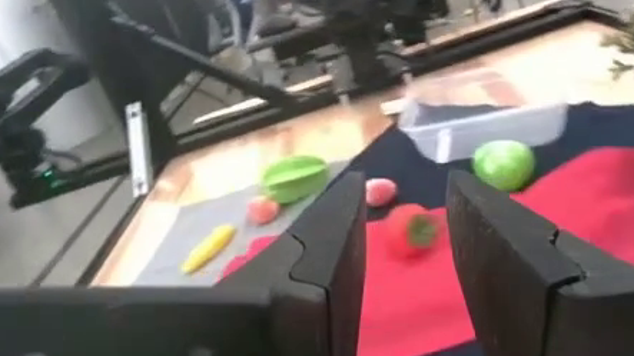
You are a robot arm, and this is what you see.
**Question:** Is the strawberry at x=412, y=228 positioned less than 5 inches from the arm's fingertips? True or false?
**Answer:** false

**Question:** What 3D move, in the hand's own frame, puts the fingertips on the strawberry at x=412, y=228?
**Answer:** 1.1 inches to the right, then 6.1 inches down, then 8.1 inches forward

